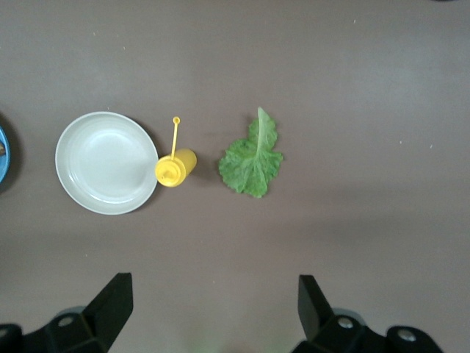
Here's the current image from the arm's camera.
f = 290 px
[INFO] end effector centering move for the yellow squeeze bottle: 7.7 centimeters to the left and 4.4 centimeters up
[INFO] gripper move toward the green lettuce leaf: 4.4 centimeters to the right, 5.2 centimeters up and 39.0 centimeters forward
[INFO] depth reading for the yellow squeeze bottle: 41.7 centimeters
